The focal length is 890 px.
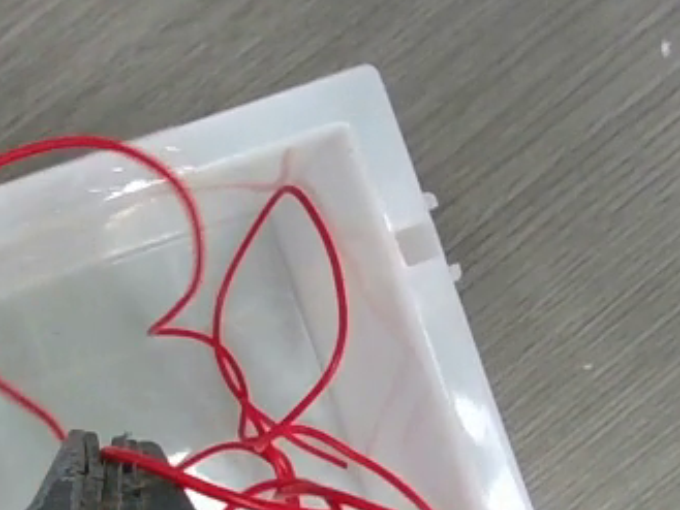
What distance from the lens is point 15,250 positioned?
16.1cm

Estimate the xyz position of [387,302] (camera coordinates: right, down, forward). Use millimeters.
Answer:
(9, 9, 179)

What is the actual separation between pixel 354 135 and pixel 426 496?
0.08 metres

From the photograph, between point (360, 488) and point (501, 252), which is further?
point (501, 252)

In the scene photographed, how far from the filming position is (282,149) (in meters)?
0.17

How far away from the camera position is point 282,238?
244mm

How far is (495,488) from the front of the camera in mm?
172

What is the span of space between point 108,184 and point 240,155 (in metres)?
0.03

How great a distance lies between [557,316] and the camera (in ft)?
0.86

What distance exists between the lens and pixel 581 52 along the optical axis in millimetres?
275

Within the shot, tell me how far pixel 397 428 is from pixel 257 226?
7.1 centimetres

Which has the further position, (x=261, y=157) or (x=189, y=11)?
(x=189, y=11)

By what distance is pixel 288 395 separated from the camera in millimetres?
240

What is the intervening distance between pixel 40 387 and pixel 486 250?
127mm

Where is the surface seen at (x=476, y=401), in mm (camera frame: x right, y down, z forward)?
(24, 27, 173)

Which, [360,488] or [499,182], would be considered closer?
[360,488]

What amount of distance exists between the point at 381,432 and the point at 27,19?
0.471ft

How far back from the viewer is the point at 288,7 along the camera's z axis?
256 mm

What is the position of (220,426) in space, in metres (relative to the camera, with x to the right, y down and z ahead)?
(-0.031, 0.045, 0.235)

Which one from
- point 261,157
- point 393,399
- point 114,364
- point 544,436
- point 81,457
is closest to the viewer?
point 81,457

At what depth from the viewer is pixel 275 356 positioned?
240 mm

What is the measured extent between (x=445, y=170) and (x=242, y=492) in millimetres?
104

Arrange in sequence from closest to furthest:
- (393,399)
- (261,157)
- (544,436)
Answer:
(261,157)
(393,399)
(544,436)
